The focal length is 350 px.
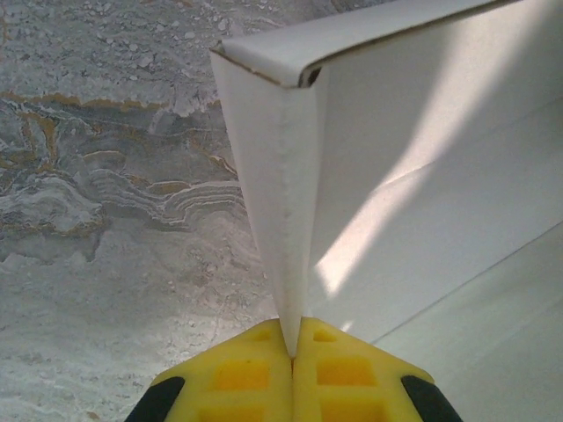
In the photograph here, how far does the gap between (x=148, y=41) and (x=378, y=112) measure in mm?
105

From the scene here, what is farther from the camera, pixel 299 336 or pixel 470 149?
pixel 470 149

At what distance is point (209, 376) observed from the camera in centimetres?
6.4

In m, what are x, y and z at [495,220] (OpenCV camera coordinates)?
(0.104, 0.004, 0.170)

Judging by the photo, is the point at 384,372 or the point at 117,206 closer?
the point at 384,372

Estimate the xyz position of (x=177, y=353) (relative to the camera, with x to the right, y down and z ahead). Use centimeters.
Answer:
(-4.6, 6.0, 14.5)

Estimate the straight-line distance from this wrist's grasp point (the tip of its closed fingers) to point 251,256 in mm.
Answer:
65

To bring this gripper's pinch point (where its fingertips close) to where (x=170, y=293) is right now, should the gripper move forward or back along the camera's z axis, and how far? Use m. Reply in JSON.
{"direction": "forward", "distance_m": 0.053}

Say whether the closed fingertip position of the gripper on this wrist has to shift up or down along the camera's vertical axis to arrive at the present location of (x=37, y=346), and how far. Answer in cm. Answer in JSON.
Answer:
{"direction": "down", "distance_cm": 1.8}

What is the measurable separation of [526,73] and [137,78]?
184 millimetres

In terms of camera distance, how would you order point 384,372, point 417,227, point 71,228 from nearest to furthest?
1. point 384,372
2. point 71,228
3. point 417,227

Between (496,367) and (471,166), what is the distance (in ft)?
0.317

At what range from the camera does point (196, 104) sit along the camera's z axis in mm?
152

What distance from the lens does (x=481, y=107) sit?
0.164 m

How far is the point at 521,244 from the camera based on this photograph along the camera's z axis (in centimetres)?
17.4

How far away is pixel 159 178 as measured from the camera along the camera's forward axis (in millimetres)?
147

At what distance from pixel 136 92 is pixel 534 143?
0.193 metres

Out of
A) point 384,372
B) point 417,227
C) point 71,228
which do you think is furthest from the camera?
point 417,227

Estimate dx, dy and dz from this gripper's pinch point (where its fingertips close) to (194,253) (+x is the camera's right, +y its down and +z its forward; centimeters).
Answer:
(-4.0, -1.7, 5.6)

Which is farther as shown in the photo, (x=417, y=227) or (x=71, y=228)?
(x=417, y=227)

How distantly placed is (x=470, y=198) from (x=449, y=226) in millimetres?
18

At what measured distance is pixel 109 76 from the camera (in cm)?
14.5

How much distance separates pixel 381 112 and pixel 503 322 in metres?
0.119

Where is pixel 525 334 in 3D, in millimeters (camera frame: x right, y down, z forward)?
(118, 61, 168)

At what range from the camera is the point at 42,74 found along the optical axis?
139 mm

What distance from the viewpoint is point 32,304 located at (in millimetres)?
134

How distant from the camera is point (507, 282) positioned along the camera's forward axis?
17.1 cm
